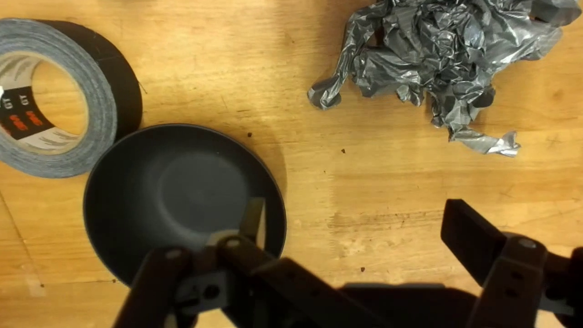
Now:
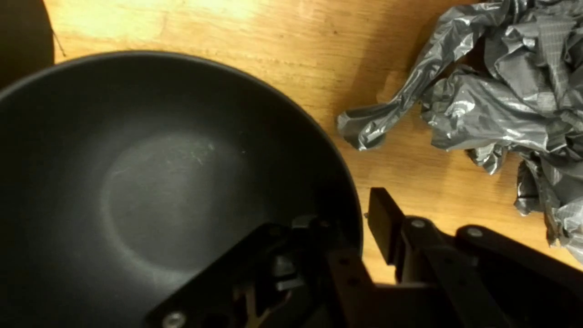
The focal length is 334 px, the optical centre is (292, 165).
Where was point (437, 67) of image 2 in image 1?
[354, 49]
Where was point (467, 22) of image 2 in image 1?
[364, 18]
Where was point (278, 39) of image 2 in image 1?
[261, 54]
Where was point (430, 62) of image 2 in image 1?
[349, 47]
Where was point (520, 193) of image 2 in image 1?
[434, 114]
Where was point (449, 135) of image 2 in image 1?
[369, 88]
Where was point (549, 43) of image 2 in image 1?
[404, 23]
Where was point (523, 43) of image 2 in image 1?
[392, 26]
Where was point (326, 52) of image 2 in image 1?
[290, 54]
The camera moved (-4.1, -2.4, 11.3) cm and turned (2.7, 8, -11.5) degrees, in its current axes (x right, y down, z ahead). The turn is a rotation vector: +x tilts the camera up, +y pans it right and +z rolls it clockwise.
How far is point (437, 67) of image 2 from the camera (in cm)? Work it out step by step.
Same point in image 1: (354, 49)
Lens distortion: small
With the camera's turn undone = (354, 49) rotated by (-2.7, -8, 11.5) degrees = (326, 78)
Disparity in x = 326 - 437 = -111 px
Pixels from centre = 326 - 292 = 34 px
Depth = (focal length * move right - pixels from centre * move ahead) / disparity = (334 * (-4.1) - 34 * 11.3) / (-111) = (-1369.4 - 384.2) / (-111) = -1753.6 / (-111) = 15.8 cm
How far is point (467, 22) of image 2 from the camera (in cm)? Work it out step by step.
Same point in image 1: (364, 18)
Lens distortion: small
With the camera's turn undone = (364, 18) rotated by (-2.7, -8, 11.5) degrees = (341, 52)
Disparity in x = 341 - 467 = -126 px
Pixels from centre = 341 - 292 = 49 px
Depth = (focal length * move right - pixels from centre * move ahead) / disparity = (334 * (-4.1) - 49 * 11.3) / (-126) = (-1369.4 - 553.7) / (-126) = -1923.1 / (-126) = 15.3 cm
